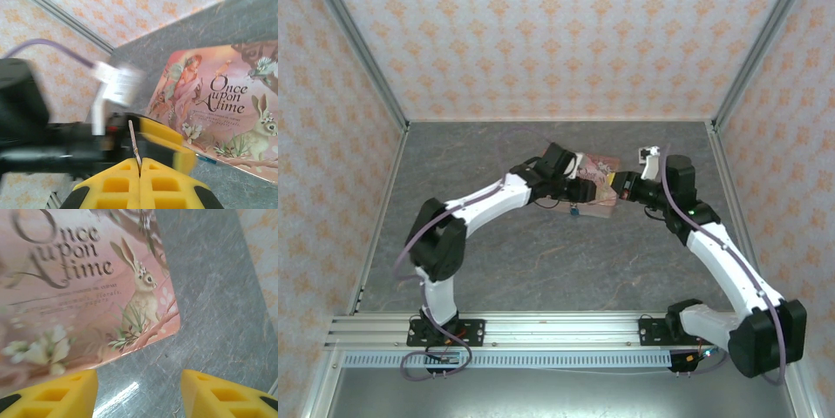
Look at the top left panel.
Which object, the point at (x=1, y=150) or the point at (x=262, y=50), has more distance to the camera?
the point at (x=262, y=50)
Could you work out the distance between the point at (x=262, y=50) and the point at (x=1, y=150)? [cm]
33.6 centimeters
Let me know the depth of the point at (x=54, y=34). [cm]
73.8 centimeters
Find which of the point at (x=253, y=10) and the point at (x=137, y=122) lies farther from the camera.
the point at (x=253, y=10)
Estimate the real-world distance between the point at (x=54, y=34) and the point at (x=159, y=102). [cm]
64.8 centimeters
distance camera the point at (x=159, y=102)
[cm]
34.0 centimeters
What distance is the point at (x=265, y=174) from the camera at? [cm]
17.8 centimeters
